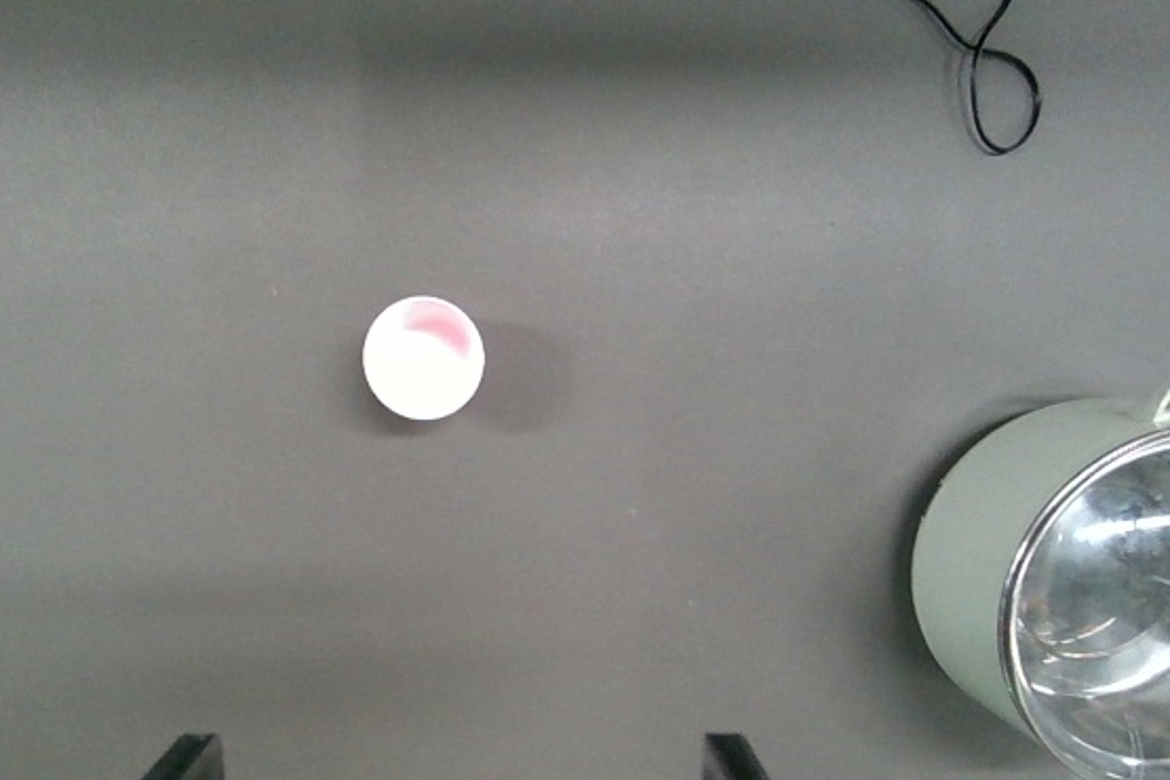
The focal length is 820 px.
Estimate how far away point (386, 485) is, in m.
0.606
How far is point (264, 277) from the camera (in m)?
0.579
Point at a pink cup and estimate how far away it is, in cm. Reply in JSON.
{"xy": [424, 357], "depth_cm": 57.4}
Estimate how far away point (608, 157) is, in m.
0.570
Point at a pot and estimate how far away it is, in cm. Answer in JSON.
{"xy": [1055, 599], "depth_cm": 60.6}
